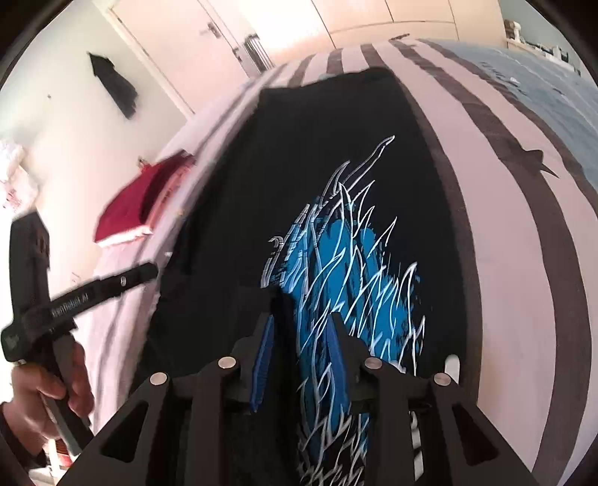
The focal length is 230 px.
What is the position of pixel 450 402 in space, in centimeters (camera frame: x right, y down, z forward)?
(4.8, 4.7, 5.1)

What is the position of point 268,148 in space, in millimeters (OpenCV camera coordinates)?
(-43, -143, 284)

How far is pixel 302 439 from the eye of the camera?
0.336 ft

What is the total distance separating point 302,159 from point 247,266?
131mm

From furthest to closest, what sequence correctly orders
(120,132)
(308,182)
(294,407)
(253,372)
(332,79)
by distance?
(120,132) → (332,79) → (308,182) → (294,407) → (253,372)

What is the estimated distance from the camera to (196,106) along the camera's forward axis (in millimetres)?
1873

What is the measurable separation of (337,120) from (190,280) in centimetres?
25.4

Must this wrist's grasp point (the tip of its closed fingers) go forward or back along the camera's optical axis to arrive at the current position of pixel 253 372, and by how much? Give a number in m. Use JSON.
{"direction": "back", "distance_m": 0.055}

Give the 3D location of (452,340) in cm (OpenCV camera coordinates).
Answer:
(8.1, 4.5, 10.0)

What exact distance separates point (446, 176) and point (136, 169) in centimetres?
212.2

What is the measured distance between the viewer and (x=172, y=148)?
580 millimetres

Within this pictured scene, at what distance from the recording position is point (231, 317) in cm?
16.6

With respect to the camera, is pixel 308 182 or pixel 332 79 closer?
pixel 308 182

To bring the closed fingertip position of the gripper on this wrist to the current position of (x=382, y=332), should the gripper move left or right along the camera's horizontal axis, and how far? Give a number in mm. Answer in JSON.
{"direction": "right", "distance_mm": 45}

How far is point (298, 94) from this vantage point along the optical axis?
0.361 m

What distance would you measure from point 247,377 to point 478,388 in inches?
4.70

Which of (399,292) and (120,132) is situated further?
(120,132)

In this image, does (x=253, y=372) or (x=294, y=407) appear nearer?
(x=253, y=372)

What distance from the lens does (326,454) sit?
0.092m

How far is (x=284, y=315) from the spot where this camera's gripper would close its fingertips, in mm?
23

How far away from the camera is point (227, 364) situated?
0.074 m

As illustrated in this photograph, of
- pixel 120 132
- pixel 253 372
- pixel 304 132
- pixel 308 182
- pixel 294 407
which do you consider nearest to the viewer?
pixel 253 372

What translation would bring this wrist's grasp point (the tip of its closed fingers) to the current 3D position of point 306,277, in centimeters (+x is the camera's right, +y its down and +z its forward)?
(0.3, -2.2, 2.8)

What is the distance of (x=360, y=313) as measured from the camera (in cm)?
13.0

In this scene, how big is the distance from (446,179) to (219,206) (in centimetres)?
23.7

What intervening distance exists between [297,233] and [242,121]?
0.364 meters

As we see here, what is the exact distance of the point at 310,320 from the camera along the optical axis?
140 mm
